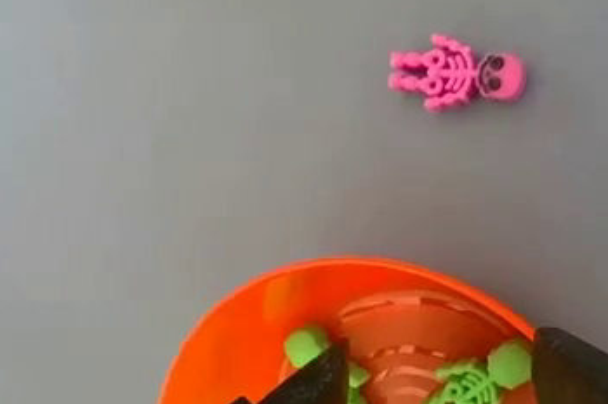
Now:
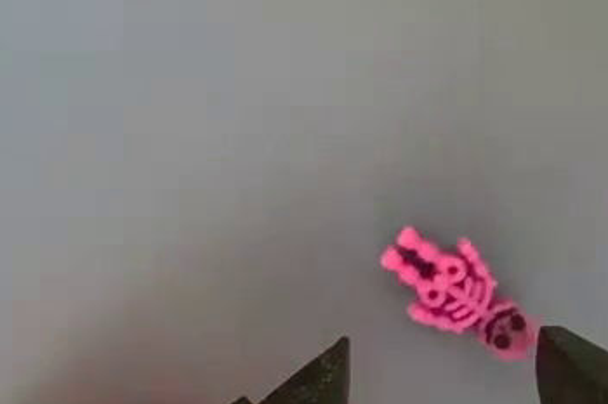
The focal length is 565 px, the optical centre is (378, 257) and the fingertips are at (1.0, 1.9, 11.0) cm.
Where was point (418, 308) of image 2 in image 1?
[427, 99]
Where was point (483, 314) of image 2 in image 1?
[473, 74]
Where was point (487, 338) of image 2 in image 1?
[483, 88]
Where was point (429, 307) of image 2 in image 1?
[435, 94]
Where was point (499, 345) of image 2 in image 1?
[493, 88]
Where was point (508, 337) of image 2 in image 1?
[497, 78]
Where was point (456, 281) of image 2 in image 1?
[441, 66]
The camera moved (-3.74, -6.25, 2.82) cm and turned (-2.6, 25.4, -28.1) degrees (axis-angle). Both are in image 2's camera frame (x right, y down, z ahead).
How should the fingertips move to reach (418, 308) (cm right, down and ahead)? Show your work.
Match in image 1: (427, 99)
Lens distortion: small
With the camera's turn undone = (427, 99) rotated by (2.6, -25.4, 28.1) degrees = (259, 48)
Parallax in y = 48 - 308 = -260 px
Pixels from centre = 48 - 257 = -209 px
Depth = (focal length * move down - pixels from centre * move ahead) / parallax = (565 * (-6.25) - (-209) * 2.82) / (-260) = (-3531.25 - (-589.38)) / (-260) = -2941.87 / (-260) = 11.3 cm
Right of the camera = (x - centre x) * depth / focal length = (418 - 378) * 11.3 / 565 = 0.8 cm
Down from the camera = (y - centre y) * depth / focal length = (308 - 257) * 11.3 / 565 = 1.0 cm
From the fingertips = (right, down, depth) - fingertips = (0.8, 1.0, 11.3) - (1.0, 1.9, 11.0) = (-0.2, -0.9, 0.3) cm
If I closed now, would that point be between the fingertips? maybe
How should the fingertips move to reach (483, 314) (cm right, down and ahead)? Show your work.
Match in image 1: (473, 74)
Lens distortion: small
With the camera's turn undone = (473, 74) rotated by (2.6, -25.4, 28.1) degrees = (311, 54)
Parallax in y = 54 - 314 = -260 px
Pixels from centre = 54 - 257 = -203 px
Depth = (focal length * move down - pixels from centre * move ahead) / parallax = (565 * (-6.25) - (-203) * 2.82) / (-260) = (-3531.25 - (-572.46)) / (-260) = -2958.79 / (-260) = 11.4 cm
Right of the camera = (x - centre x) * depth / focal length = (483 - 378) * 11.4 / 565 = 2.1 cm
Down from the camera = (y - centre y) * depth / focal length = (314 - 257) * 11.4 / 565 = 1.2 cm
From the fingertips = (right, down, depth) - fingertips = (2.1, 1.2, 11.4) - (1.0, 1.9, 11.0) = (1.1, -0.7, 0.4) cm
If I closed now, would that point be between the fingertips? maybe
